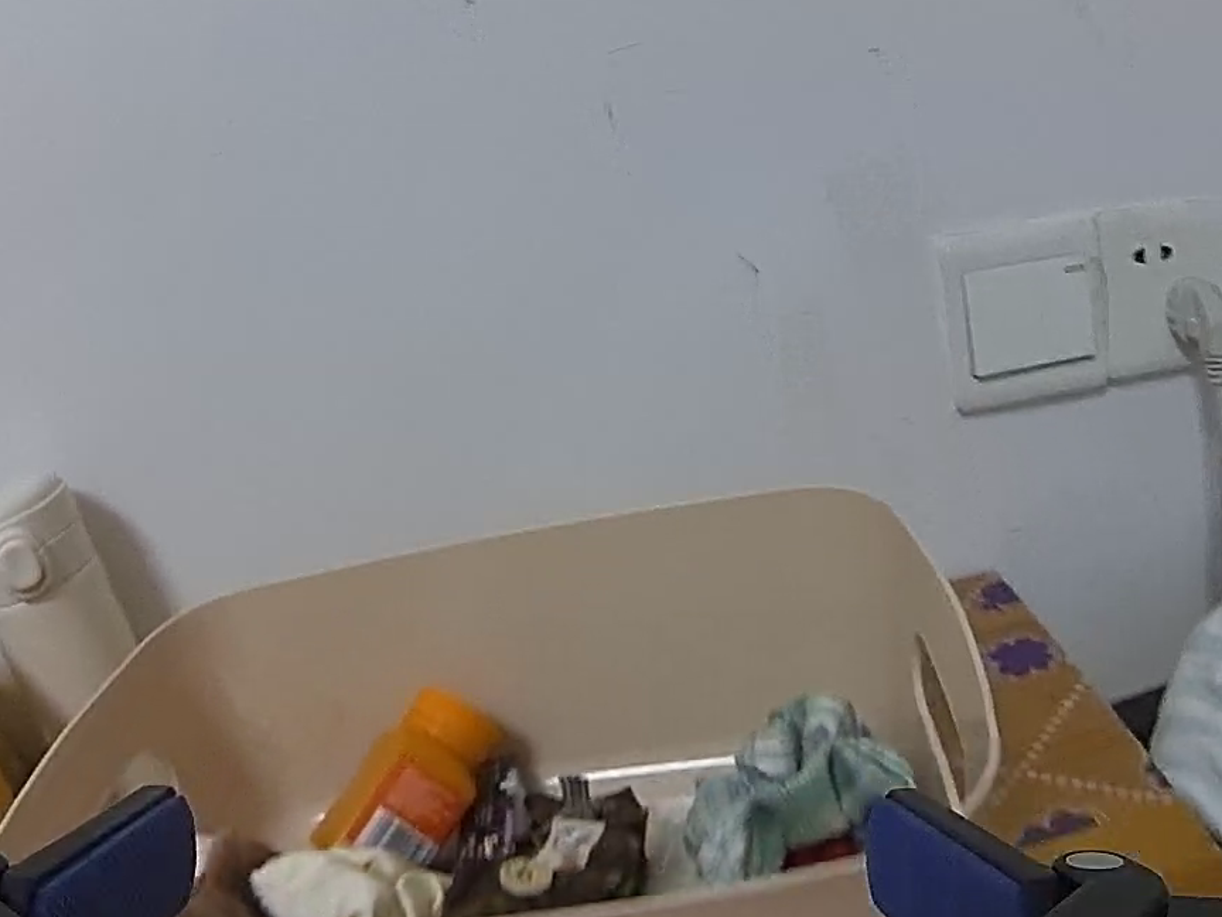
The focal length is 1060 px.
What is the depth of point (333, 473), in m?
0.49
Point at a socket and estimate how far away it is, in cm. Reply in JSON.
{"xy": [1168, 239], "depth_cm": 44.8}
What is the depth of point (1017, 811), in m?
0.36
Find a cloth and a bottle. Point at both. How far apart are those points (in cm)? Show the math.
Cloth: pixel (806, 776), depth ≈ 30.5 cm
Bottle: pixel (406, 801), depth ≈ 38.0 cm
Difference across the image ≈ 13.1 cm
Depth difference = 38.0 − 30.5 = 7.5 cm
Distance = √(difference across the image² + depth difference²) = √(13.1² + 7.5²) = 15.1 cm
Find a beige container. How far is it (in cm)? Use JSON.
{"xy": [649, 636], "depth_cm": 41.5}
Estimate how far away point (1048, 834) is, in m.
0.35
